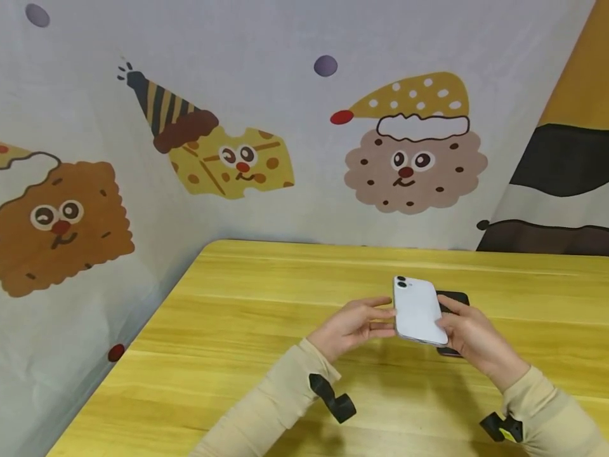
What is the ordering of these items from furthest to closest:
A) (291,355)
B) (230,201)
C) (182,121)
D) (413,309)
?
(230,201) → (182,121) → (413,309) → (291,355)

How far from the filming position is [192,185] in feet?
2.342

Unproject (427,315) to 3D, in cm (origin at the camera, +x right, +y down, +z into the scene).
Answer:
(18.0, 14.0, 41.7)

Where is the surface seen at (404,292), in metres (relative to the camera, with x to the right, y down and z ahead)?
(0.161, 0.113, 0.463)

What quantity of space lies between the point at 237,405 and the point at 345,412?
128 millimetres

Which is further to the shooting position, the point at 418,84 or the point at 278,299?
the point at 278,299

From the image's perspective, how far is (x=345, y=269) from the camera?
26.15 inches

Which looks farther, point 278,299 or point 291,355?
point 278,299

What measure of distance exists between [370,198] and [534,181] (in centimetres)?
33.6

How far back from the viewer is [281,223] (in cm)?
75.3

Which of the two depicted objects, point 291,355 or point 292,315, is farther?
point 292,315

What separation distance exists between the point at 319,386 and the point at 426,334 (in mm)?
157

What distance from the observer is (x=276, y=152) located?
2.026ft

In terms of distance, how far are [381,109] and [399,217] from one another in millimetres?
272

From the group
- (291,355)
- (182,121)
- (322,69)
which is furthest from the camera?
(182,121)

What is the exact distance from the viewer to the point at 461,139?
0.514 metres

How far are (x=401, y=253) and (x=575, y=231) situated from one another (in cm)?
40.4

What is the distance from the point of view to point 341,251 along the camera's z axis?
2.383 feet

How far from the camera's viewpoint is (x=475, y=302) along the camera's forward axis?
1.836ft

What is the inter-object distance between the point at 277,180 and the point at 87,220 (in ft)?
1.131

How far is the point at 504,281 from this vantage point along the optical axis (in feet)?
1.937

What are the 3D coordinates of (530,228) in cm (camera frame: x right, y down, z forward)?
(52.0, -0.1, 63.6)

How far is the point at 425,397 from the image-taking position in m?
0.435
